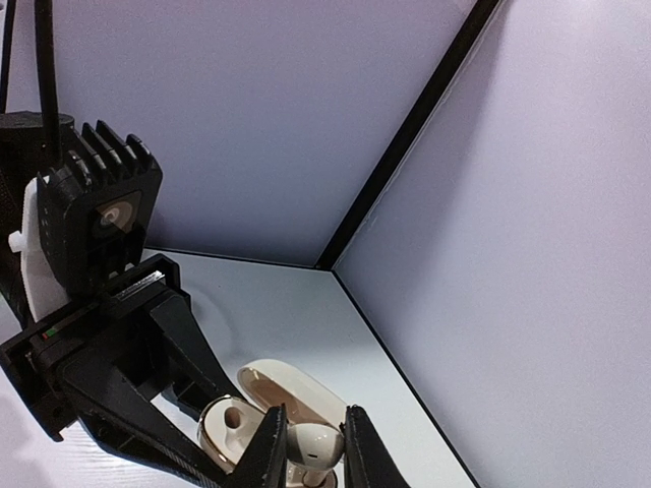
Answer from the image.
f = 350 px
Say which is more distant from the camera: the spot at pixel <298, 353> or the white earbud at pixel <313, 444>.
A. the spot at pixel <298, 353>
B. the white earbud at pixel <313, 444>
A.
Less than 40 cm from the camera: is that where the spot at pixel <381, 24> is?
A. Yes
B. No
B.
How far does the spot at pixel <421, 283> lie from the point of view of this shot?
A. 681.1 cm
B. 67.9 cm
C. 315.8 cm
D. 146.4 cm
B.
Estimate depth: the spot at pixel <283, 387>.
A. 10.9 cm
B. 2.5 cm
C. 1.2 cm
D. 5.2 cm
A.
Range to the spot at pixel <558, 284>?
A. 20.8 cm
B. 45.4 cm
B.
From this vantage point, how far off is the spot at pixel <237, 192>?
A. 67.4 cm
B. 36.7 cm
A.
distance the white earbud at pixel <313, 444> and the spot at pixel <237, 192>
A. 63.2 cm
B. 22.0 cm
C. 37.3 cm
A.
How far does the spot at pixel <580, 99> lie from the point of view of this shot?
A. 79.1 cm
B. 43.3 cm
B.
